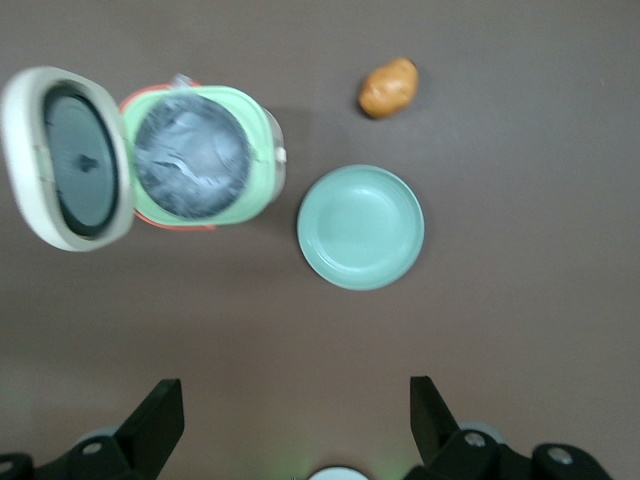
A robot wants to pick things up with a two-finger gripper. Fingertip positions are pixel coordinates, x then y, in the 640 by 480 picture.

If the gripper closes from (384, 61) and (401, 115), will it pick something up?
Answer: Yes

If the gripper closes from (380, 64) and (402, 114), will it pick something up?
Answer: Yes

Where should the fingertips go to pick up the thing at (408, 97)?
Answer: [[375, 64], [401, 117]]

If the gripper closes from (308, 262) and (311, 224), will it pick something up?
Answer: No

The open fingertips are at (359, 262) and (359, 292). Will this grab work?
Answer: Yes

